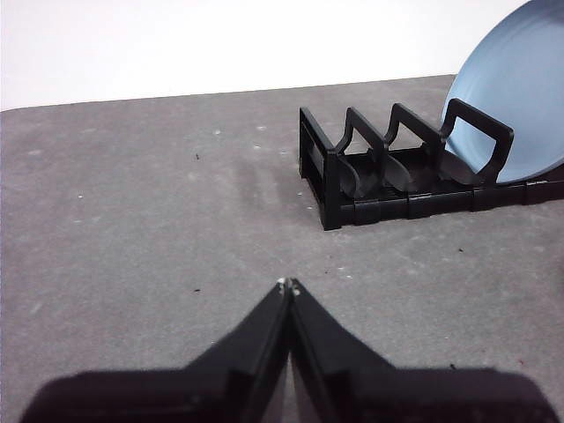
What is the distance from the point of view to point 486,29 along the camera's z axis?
2.602 feet

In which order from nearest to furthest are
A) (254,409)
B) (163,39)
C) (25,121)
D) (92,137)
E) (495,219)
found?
(254,409) < (495,219) < (92,137) < (25,121) < (163,39)

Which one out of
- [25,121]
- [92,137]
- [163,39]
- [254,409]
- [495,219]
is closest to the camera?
[254,409]

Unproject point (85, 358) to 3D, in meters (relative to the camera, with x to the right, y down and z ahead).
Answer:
(-0.128, 0.092, 0.254)

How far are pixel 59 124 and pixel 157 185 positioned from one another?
0.287 m

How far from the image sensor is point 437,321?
274 mm

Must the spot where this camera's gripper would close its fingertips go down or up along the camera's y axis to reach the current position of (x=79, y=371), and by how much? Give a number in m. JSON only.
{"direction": "down", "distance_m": 0.070}

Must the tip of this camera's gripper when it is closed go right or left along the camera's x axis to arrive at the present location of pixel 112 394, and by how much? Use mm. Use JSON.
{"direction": "left", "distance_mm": 23}

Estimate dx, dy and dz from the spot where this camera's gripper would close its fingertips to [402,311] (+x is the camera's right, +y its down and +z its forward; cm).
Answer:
(8.0, 4.3, 15.0)

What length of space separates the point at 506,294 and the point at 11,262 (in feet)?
1.291

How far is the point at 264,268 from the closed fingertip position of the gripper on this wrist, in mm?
194

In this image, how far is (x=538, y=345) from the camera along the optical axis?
0.255 meters

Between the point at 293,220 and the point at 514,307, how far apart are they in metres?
0.193

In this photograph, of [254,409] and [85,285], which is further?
[85,285]

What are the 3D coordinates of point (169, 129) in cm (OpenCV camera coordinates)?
(-17.5, -12.1, 59.0)

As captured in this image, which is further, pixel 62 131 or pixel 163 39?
pixel 163 39

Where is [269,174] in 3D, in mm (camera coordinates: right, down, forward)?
(-23, -43, 466)

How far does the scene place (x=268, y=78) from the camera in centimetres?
76.3

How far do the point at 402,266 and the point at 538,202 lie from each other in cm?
17.9

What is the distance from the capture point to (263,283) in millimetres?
309

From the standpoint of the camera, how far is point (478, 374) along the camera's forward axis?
56mm

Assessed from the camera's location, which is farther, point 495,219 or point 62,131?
point 62,131

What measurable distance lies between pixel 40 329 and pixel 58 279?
51 millimetres

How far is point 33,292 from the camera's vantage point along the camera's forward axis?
1.000 feet

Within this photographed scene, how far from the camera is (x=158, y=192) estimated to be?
433mm

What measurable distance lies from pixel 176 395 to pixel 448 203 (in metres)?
0.373

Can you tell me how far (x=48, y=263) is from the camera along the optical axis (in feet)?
1.093
